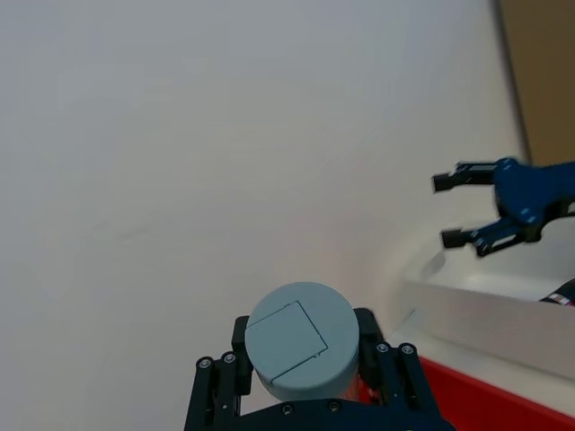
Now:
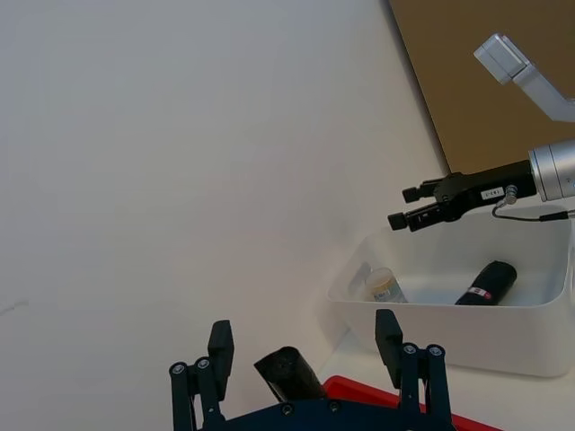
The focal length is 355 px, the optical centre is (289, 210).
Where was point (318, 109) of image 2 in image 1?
[411, 100]
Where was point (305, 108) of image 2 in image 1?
[399, 96]
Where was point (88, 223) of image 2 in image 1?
[204, 170]
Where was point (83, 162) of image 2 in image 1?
[207, 117]
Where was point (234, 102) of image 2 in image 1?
[336, 82]
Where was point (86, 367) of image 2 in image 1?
[188, 293]
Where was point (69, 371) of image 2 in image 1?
[175, 292]
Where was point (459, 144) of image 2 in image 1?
[551, 152]
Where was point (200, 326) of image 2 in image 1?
[281, 280]
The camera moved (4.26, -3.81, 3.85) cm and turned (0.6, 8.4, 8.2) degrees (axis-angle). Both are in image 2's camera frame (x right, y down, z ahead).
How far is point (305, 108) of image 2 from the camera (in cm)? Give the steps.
In image 1: (399, 96)
Lens distortion: small
Corrected for the turn = (399, 96) rotated by (-0.6, -8.4, -8.2) degrees = (328, 93)
Parallax in x = 328 - 305 = 23 px
Pixels from centre = 328 - 289 = 39 px
Depth = (focal length * move right - pixels from centre * move ahead) / parallax = (355 * 4.26 - 39 * 3.85) / 23 = (1512.3 - 150.15) / 23 = 1362.15 / 23 = 59.2 cm
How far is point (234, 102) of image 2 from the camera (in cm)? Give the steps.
In image 1: (336, 82)
Lens distortion: small
Corrected for the turn = (336, 82) rotated by (-0.6, -8.4, -8.2) degrees = (266, 85)
Parallax in x = 266 - 234 = 32 px
Pixels from centre = 266 - 289 = -23 px
Depth = (focal length * move right - pixels from centre * move ahead) / parallax = (355 * 4.26 - (-23) * 3.85) / 32 = (1512.3 - (-88.55)) / 32 = 1600.85 / 32 = 50.0 cm
